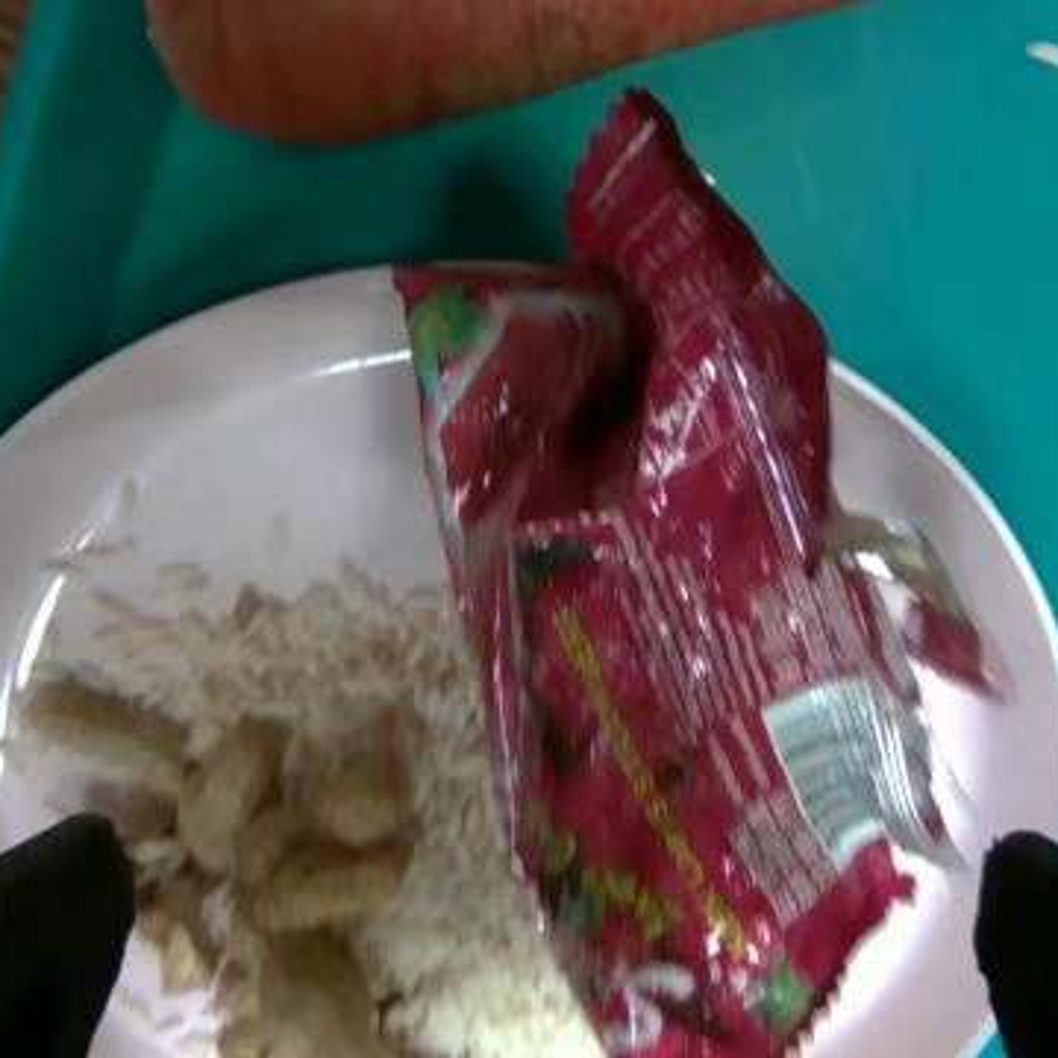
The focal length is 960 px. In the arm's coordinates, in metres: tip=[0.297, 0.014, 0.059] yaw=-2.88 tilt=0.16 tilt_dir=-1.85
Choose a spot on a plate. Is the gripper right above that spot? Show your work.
Plate: pixel (218, 454)
Where the gripper would land: (540, 810)
Error right in the picture ≈ -0.044 m
Error up in the picture ≈ 0.029 m
Picture right, in the arm's axes = (cos(yaw), sin(yaw)) = (cos(-2.88), sin(-2.88)) = (-0.966, -0.259)
Picture up, in the arm's axes = (-sin(yaw), cos(yaw)) = (0.259, -0.966)
Move = error right * picture right + error up * picture up = -0.044 * (-0.966, -0.259) + 0.029 * (0.259, -0.966) = (0.050, -0.017) m
Target = tip + move = (0.297, 0.014) + (0.050, -0.017) = (0.347, -0.003) m
Distance to move = sqrt(0.050^2 + (-0.017)^2) = 0.053 m
Lined up (within 0.02 m)? 0.053 >= 0.02, so no
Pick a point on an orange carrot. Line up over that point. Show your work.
Orange carrot: pixel (324, 72)
Where the gripper would land: (540, 810)
Error right in the picture ≈ -0.023 m
Error up in the picture ≈ 0.078 m
Picture right, in the arm's axes = (cos(yaw), sin(yaw)) = (cos(-2.88), sin(-2.88)) = (-0.966, -0.259)
Picture up, in the arm's axes = (-sin(yaw), cos(yaw)) = (0.259, -0.966)
Move = error right * picture right + error up * picture up = -0.023 * (-0.966, -0.259) + 0.078 * (0.259, -0.966) = (0.042, -0.069) m
Target = tip + move = (0.297, 0.014) + (0.042, -0.069) = (0.339, -0.055) m
Distance to move = sqrt(0.042^2 + (-0.069)^2) = 0.081 m
Lined up to begin with (within 0.02 m)? 0.081 >= 0.02, so no
